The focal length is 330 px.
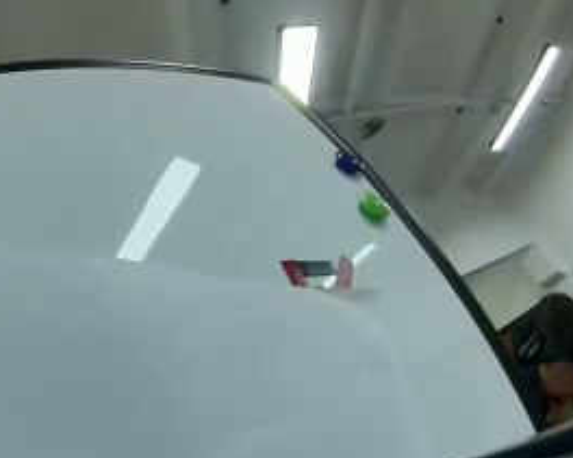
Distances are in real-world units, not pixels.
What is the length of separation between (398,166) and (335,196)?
4.36 meters

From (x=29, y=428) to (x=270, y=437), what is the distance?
9.3 cm

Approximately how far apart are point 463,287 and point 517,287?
5641 mm

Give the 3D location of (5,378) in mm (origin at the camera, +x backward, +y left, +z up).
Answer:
(-83, 102, -48)

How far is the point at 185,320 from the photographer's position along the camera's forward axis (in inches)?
5.39

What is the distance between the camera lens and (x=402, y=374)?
0.17 m

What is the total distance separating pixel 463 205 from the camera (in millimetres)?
5016

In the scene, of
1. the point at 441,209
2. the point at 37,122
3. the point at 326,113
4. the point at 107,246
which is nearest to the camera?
the point at 107,246

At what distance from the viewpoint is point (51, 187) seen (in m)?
0.17

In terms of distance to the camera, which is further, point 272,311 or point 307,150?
point 307,150

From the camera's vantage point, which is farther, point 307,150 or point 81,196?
point 307,150

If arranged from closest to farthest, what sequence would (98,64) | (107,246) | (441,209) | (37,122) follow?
1. (107,246)
2. (37,122)
3. (98,64)
4. (441,209)

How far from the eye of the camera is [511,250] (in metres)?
4.67

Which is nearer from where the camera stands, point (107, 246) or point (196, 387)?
point (196, 387)

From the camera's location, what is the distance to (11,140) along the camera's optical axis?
7.34 inches

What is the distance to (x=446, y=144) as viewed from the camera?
438.5 centimetres

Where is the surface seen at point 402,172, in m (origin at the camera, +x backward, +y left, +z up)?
(-4.496, -1.507, 0.771)

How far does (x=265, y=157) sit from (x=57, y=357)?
0.23m

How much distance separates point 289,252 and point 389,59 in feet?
10.65

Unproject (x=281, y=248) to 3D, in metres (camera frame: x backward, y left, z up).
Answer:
(-0.204, 0.003, -0.012)

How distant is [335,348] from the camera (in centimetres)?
16.3

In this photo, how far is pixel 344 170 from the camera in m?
0.33

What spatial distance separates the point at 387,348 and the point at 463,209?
5.45 meters
